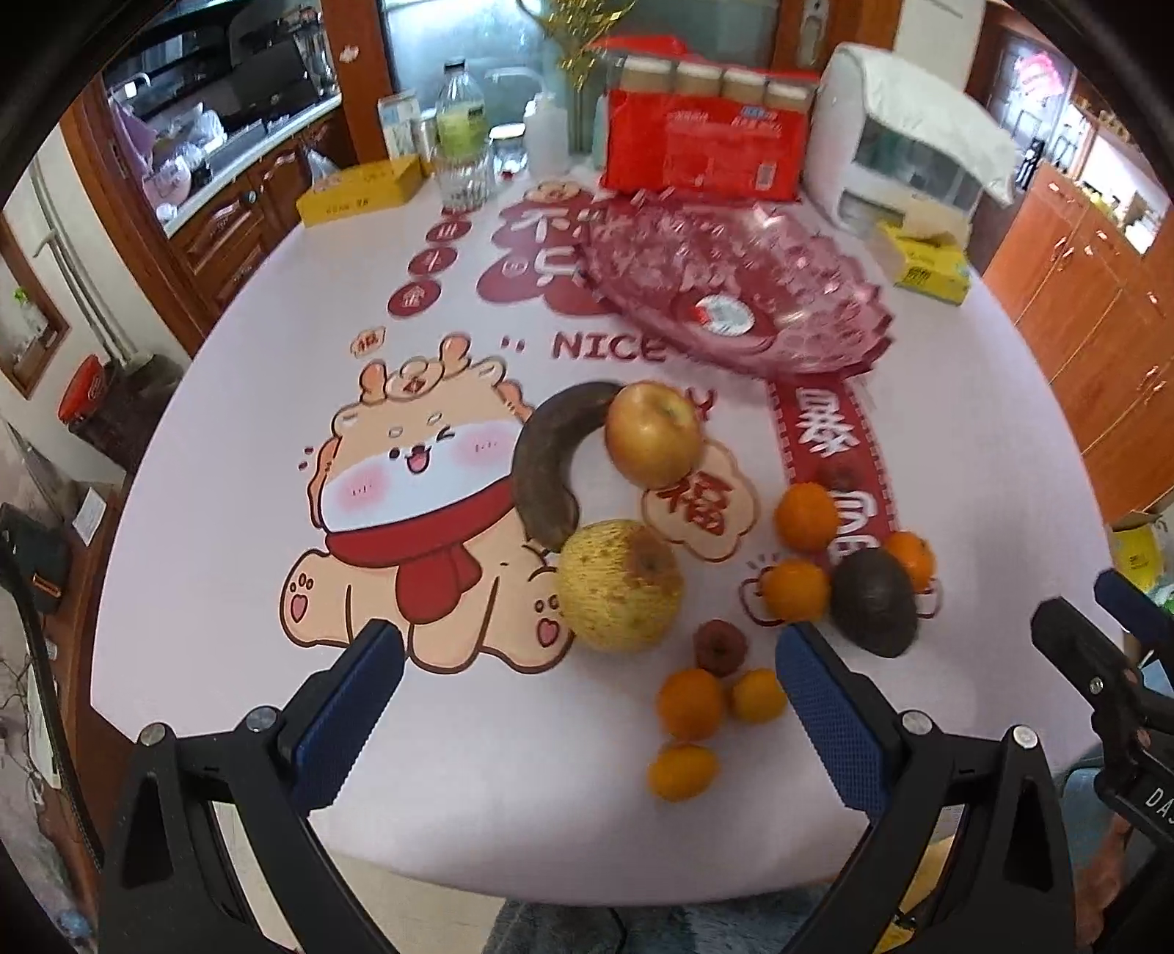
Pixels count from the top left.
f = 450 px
Query: In normalised coordinates running from -1 at the right edge to +1 at the left edge, is the dark avocado's horizontal coordinate positive or negative?
Result: negative
Query: To set a cup at the far right of the pair in the image, next to which object should it go, the dark avocado or the yellow pear-like fruit at column 618, row 585?
Result: the dark avocado
Query: After applying np.flipud to the image, which would appear higher, the red-yellow apple or the dark avocado?
Result: the dark avocado
